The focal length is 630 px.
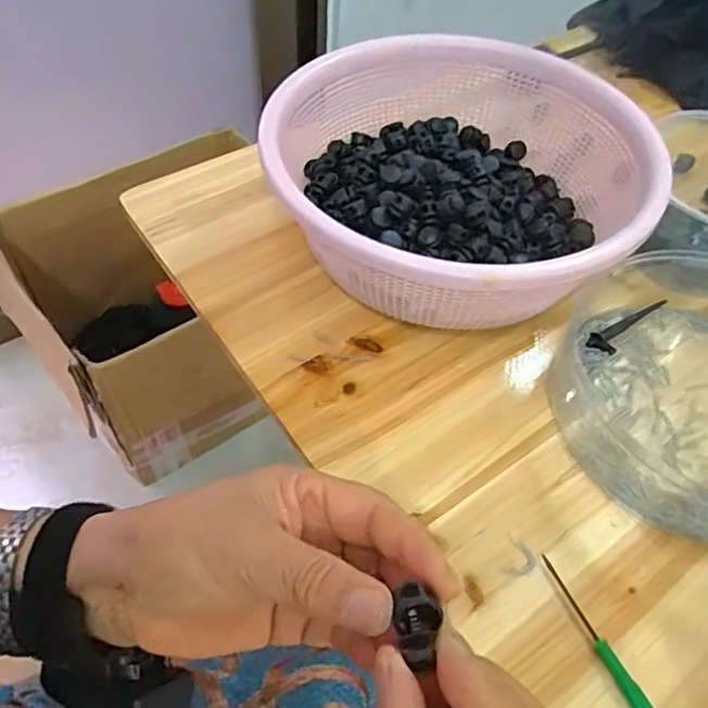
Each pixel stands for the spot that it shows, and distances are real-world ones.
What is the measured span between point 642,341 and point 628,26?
0.439 m

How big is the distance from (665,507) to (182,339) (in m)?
0.728

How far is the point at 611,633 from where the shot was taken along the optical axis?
0.339 metres

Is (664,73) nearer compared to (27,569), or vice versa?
(27,569)

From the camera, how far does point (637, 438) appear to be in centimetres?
40.8

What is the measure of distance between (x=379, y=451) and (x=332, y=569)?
0.184 metres

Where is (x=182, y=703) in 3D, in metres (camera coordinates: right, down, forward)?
(-0.075, 0.154, 0.276)

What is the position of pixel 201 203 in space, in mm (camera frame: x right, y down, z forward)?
(-132, -130, 542)

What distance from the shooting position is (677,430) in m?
0.413

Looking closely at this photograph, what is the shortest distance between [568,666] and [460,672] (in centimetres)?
17.8

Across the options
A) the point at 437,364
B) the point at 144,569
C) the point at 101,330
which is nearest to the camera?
the point at 144,569

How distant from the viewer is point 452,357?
451mm

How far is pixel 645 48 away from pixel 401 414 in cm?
54.0

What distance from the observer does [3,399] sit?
4.326 feet

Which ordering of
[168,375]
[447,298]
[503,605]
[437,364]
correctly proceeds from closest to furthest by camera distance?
[503,605] < [447,298] < [437,364] < [168,375]

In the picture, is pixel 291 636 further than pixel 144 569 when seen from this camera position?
Yes

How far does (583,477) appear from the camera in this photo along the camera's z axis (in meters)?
0.395

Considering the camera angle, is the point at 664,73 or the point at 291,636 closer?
the point at 291,636

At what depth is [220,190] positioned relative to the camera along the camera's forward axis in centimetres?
55.4

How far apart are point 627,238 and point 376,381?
18.3 cm

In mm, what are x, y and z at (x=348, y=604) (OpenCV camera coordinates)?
(-2, 84, 211)

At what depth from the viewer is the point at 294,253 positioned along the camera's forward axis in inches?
20.06

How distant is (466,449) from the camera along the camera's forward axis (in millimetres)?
405
